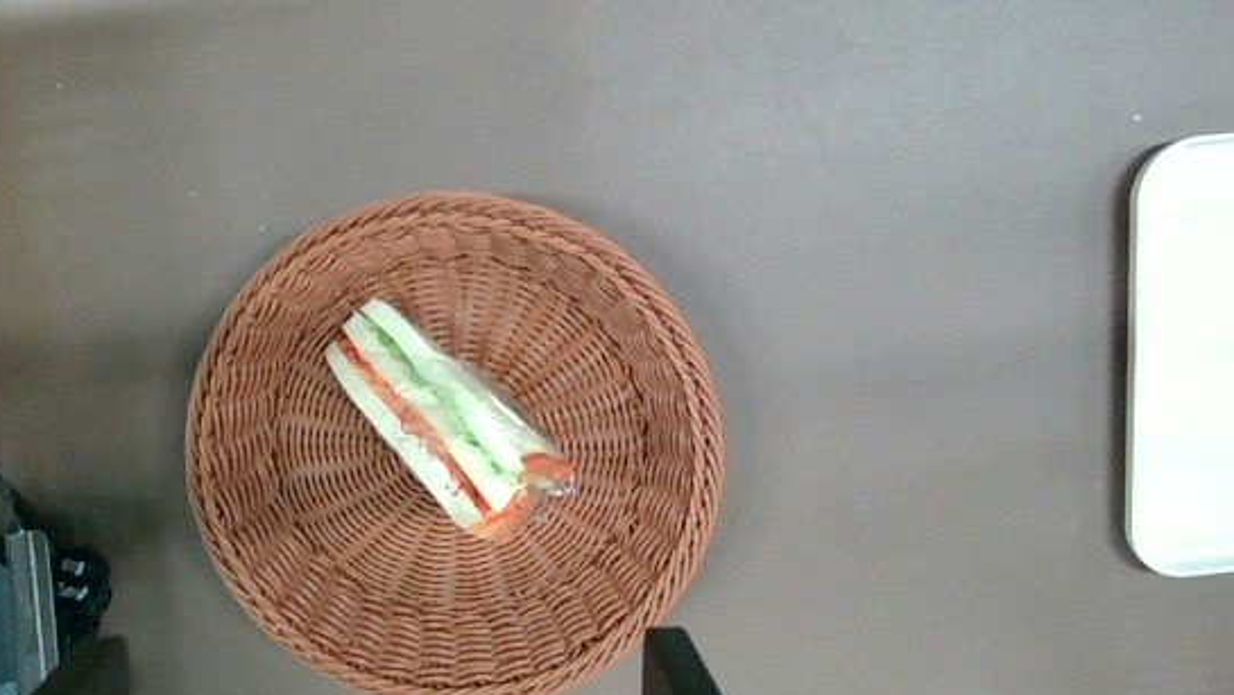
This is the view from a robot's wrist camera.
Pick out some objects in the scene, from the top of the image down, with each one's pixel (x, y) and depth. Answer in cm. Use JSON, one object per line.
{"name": "white plastic tray", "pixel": [1180, 358], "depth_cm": 52.1}
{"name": "wrapped sandwich", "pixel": [487, 465], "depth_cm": 40.9}

